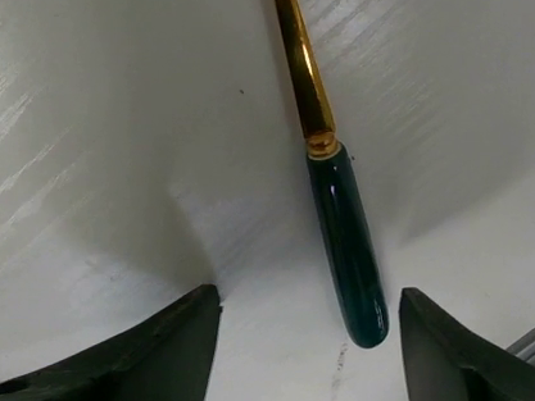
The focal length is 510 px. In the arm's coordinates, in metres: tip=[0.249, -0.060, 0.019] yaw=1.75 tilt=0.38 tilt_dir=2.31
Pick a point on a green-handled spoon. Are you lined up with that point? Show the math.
Green-handled spoon: pixel (345, 231)
Where the gripper would land: (297, 273)
Error right in the picture ~ 0.012 m
Error up in the picture ~ 0.022 m
Picture right, in the arm's axes = (cos(yaw), sin(yaw)) = (cos(1.75), sin(1.75)) = (-0.178, 0.984)
Picture up, in the arm's axes = (-sin(yaw), cos(yaw)) = (-0.984, -0.178)
Move = error right * picture right + error up * picture up = 0.012 * (-0.178, 0.984) + 0.022 * (-0.984, -0.178) = (-0.024, 0.008) m
New position = tip + move = (0.249, -0.060) + (-0.024, 0.008) = (0.225, -0.052) m
Length of the move = sqrt((-0.024)**2 + 0.008**2) = 0.025 m
Lined up (within 0.02 m)? 0.025 >= 0.02, so no
